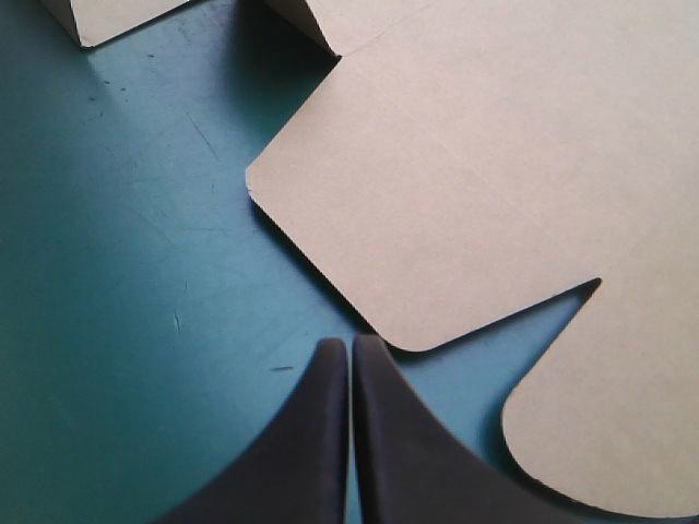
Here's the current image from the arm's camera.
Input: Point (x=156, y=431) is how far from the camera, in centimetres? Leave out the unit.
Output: 21.8
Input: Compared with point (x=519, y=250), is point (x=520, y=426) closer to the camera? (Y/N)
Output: Y.
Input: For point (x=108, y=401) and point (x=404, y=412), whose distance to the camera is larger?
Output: point (x=108, y=401)
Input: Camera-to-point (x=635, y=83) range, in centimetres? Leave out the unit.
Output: 32.7
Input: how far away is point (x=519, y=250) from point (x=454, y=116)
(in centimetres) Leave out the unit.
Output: 8.8
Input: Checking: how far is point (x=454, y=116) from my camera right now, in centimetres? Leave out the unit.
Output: 30.7
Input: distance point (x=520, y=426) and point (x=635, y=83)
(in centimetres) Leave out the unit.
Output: 22.2
